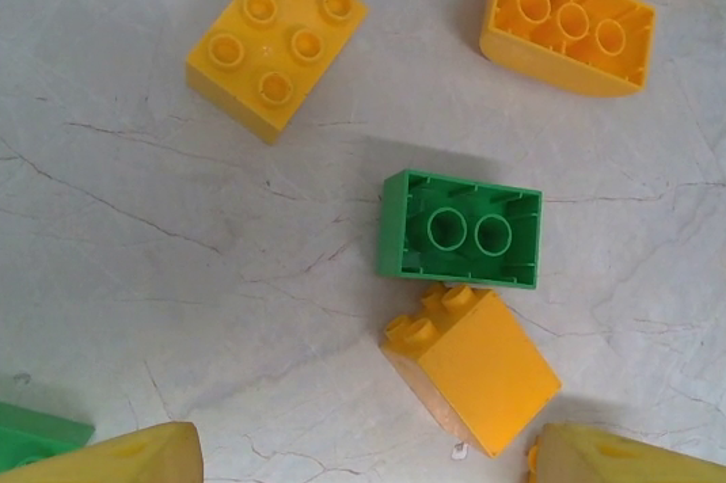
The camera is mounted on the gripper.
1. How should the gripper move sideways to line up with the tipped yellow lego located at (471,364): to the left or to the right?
right
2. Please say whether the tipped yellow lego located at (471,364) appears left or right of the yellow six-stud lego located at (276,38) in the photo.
right
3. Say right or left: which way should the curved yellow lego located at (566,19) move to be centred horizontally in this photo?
left
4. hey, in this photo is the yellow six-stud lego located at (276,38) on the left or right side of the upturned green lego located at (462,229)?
left
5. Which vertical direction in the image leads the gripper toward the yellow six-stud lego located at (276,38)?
up
